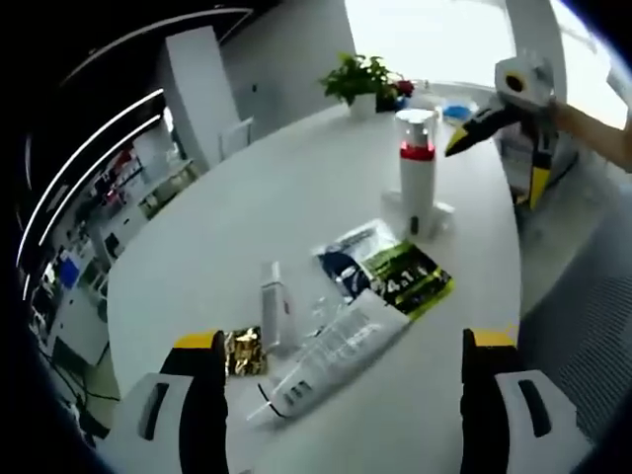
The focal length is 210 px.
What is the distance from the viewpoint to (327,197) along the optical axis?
15.82 inches

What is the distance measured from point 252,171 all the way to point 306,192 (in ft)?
1.093

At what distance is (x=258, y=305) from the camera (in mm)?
252

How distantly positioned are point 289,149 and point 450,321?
75.4 centimetres

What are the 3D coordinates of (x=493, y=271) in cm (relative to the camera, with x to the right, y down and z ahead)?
(19.7, 3.5, 20.9)

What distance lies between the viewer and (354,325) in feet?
0.627

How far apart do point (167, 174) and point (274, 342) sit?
2581mm

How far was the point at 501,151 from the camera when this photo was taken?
1.074 m

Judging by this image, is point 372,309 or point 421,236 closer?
point 372,309

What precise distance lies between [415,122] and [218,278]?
0.351 m

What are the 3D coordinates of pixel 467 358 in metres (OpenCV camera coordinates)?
(0.059, 0.052, 0.070)

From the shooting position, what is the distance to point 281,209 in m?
0.406

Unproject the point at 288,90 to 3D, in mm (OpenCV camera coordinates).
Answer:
(-616, -1961, 2111)

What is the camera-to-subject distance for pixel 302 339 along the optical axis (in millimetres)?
207

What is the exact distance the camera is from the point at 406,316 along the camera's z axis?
19.5cm

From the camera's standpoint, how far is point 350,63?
0.725 m

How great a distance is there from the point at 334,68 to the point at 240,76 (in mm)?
1493

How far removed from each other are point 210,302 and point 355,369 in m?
0.235

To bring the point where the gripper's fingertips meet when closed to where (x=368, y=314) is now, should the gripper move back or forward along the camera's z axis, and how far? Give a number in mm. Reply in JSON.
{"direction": "forward", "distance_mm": 76}

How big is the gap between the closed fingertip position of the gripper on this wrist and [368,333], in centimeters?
7.5

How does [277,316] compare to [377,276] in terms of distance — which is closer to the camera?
[277,316]

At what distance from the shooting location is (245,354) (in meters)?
0.202

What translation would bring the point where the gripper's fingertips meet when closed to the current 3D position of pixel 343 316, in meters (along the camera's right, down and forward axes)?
(0.009, 0.024, 0.079)

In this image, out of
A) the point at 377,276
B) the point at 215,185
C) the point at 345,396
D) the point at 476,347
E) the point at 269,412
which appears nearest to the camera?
the point at 476,347

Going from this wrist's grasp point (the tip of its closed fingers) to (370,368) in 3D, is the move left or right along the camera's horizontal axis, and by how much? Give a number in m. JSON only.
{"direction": "right", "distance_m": 0.035}

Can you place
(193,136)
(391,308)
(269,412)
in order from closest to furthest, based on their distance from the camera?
1. (269,412)
2. (391,308)
3. (193,136)

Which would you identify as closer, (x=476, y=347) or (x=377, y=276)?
(x=476, y=347)
